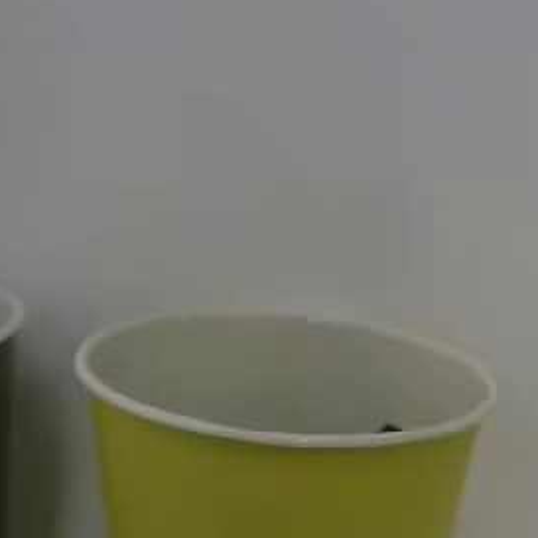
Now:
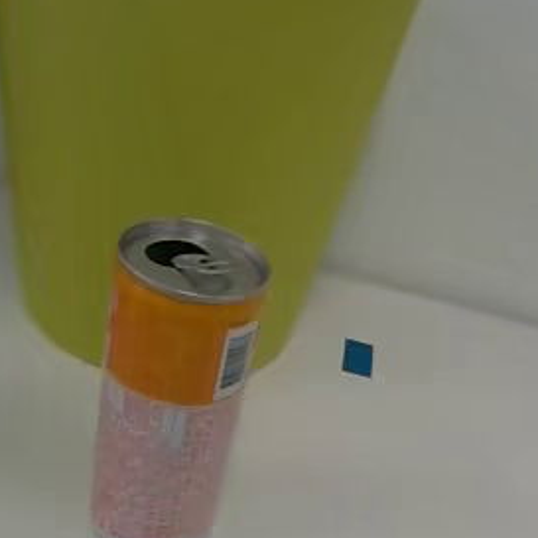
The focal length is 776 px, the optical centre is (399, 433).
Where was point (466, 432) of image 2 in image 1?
out of view
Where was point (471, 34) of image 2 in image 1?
[528, 416]
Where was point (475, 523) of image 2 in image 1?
out of view
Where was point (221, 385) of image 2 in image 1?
out of view
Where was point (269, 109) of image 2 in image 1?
out of view
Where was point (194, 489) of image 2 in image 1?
out of view
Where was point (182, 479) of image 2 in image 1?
out of view
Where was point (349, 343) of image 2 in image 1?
out of view
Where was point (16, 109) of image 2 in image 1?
out of view
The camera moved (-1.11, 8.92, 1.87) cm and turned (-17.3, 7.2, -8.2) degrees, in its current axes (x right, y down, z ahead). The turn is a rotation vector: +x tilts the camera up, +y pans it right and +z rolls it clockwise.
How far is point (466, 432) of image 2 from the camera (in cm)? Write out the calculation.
Match in image 1: out of view, so can't triangulate
Depth by eye ≈ 47.2 cm
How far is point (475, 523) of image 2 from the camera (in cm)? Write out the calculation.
Match in image 1: out of view, so can't triangulate
Depth by eye ≈ 41.2 cm
